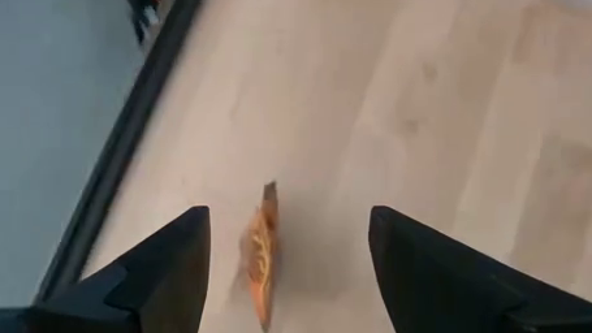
> What's the camera's distance to the point at x=240, y=198? Reply in plain English.
I'd estimate 32.9 cm.
> How much further from the camera does the point at x=501, y=5 appear to be than the point at x=388, y=286? Reply in plain English.
26.8 cm, approximately.
> What distance separates the point at x=253, y=169 from the camera? Reply in plain English.
33.3 cm or so.
> How far does the camera sit from the point at x=277, y=331? Reply in plain English.
Depth: 31.5 cm.
> Next, the distance between the point at x=253, y=169 and the point at x=388, y=286. Reply in plain English.
They're about 24.3 cm apart.
> Depth to the point at x=573, y=186, please. Reply in plain English.
It's roughly 34.3 cm from the lens.
